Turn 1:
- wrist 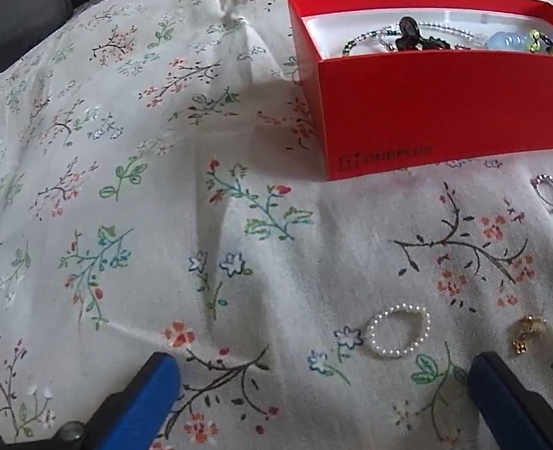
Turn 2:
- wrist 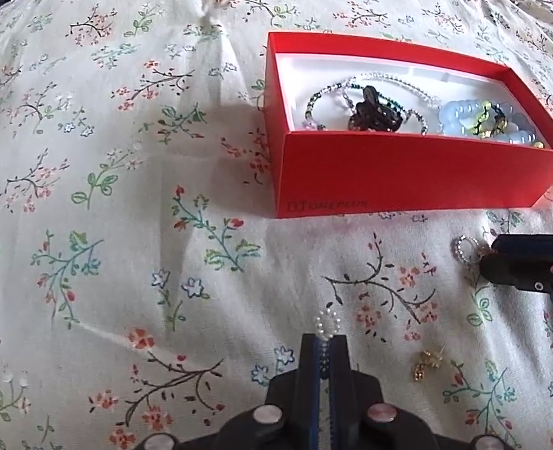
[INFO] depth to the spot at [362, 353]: 14.0 cm
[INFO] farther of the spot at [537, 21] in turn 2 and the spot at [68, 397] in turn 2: the spot at [537, 21] in turn 2
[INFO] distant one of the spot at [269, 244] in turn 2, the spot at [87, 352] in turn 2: the spot at [269, 244] in turn 2
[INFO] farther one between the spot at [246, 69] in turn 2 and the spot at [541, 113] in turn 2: the spot at [246, 69] in turn 2
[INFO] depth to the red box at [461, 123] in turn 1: 12.7 cm
